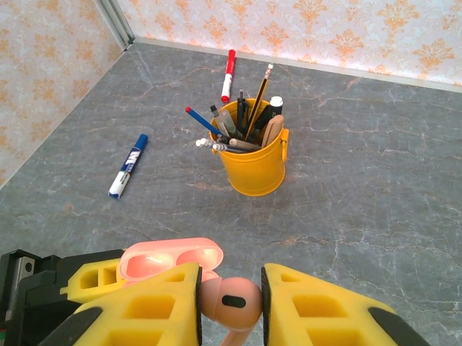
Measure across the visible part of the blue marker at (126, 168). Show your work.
Actual size ≈ 12.8 cm
Opposite edges: (112, 197), (144, 134)
Size in pixels = √((144 - 112)² + (197 - 134)²) = 71 px
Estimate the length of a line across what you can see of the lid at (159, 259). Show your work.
Actual size ≈ 6.0 cm
Opposite edges: (119, 261), (222, 258)
Size in pixels = √((222 - 119)² + (261 - 258)²) = 103 px
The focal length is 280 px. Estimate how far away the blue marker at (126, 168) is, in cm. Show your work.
Depth = focal length × actual size / size in pixels = 280 × 12.8 / 71 = 50.5 cm
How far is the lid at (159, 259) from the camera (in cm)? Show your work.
Depth = focal length × actual size / size in pixels = 280 × 6.0 / 103 = 16.3 cm
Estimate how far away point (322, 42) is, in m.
0.542
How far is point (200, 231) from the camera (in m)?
0.419
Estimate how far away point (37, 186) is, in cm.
52.6
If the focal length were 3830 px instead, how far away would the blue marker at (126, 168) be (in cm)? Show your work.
Depth = focal length × actual size / size in pixels = 3830 × 12.8 / 71 = 690.5 cm
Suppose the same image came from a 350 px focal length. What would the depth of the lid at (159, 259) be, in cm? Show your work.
Depth = focal length × actual size / size in pixels = 350 × 6.0 / 103 = 20.4 cm
